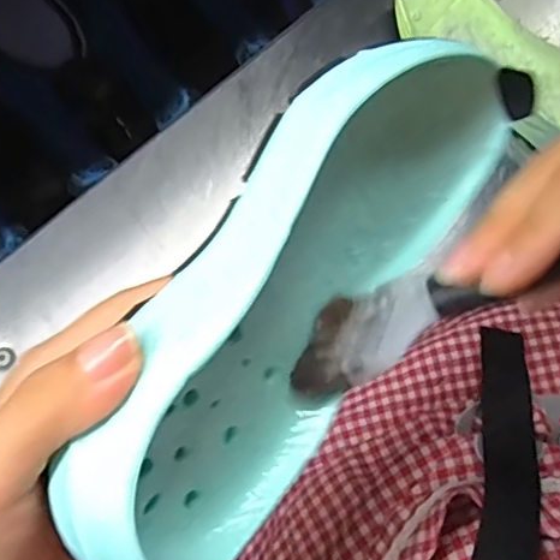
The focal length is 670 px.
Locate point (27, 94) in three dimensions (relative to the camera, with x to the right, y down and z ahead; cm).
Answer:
(-22.6, -16.7, 61.0)

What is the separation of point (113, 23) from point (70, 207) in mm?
199

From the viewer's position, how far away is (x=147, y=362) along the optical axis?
180mm

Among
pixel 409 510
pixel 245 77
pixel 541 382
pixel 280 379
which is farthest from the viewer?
pixel 245 77

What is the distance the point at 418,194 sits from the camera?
0.865ft

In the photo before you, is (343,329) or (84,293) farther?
(84,293)

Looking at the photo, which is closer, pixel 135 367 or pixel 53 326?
pixel 135 367

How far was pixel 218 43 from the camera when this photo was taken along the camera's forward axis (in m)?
0.627

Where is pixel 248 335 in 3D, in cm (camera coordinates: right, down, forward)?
(-0.9, 1.7, 20.9)

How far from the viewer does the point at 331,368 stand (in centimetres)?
22.2

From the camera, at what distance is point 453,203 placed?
10.93 inches

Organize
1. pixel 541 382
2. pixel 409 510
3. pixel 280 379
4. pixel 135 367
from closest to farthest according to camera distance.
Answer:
pixel 135 367
pixel 280 379
pixel 409 510
pixel 541 382

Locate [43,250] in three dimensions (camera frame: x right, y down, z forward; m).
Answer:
(-0.181, -0.023, 0.529)

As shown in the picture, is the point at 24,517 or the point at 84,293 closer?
the point at 24,517

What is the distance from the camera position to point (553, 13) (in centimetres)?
56.6

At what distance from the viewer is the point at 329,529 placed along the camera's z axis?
44.2 cm

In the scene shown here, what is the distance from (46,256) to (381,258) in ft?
1.139

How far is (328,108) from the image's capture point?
202mm

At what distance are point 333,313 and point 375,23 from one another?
0.416 metres

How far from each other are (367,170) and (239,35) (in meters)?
0.436

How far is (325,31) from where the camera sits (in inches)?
22.13

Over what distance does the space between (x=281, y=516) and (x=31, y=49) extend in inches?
17.77

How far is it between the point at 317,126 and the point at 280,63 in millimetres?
384
